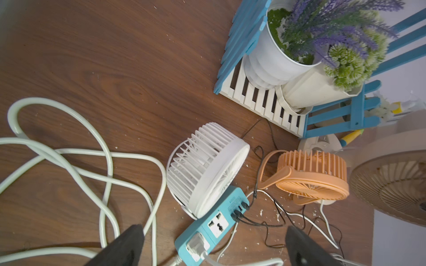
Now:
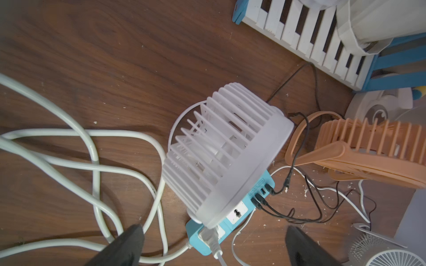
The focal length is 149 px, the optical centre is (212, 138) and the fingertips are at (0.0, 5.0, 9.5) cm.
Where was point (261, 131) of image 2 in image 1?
[225, 147]
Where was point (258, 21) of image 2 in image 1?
[228, 93]
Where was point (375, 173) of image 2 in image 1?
[313, 184]
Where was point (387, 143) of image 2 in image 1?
[319, 167]
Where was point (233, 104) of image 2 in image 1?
[211, 134]
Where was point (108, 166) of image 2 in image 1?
[119, 180]
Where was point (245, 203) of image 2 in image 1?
[226, 217]
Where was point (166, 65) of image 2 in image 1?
[171, 114]
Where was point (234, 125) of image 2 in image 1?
[212, 146]
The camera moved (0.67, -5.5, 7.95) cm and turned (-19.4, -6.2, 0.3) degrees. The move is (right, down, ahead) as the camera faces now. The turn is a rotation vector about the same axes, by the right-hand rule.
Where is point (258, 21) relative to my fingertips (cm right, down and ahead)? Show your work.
Match in image 1: (228, 93)
Lens distortion: small
Corrected for the turn = (228, 93) rotated by (19.4, 6.2, -0.3) degrees = (249, 27)
Parallax in x = 249 - 258 = -9 px, too small to triangulate
Estimated depth: about 20.1 cm
Right of the camera: about 6.1 cm
Down from the camera: about -14.9 cm
From the fingertips = (right, down, depth) - fingertips = (6.1, -14.9, 20.1) - (0.0, 5.0, 9.5) = (6.1, -19.9, 10.6) cm
Is that point where the fingertips would close? no
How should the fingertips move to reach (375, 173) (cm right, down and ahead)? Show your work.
Match in image 1: (313, 184)
Lens distortion: small
Corrected for the turn = (313, 184) rotated by (19.4, 6.2, -0.3) degrees = (333, 133)
Parallax in x = 333 - 375 = -42 px
Pixels from centre = 333 - 212 = 121 px
Depth = (focal length * move right - pixels from centre * move ahead) / parallax = (149 * 0.67 - 121 * 7.95) / (-42) = (99.83 - 961.95) / (-42) = -862.12 / (-42) = 20.5 cm
Right of the camera: about 22.5 cm
Down from the camera: about 4.4 cm
From the fingertips = (right, down, depth) - fingertips = (22.5, 4.4, 20.5) - (0.0, 5.0, 9.5) = (22.5, -0.6, 11.0) cm
Is that point where the fingertips would close? no
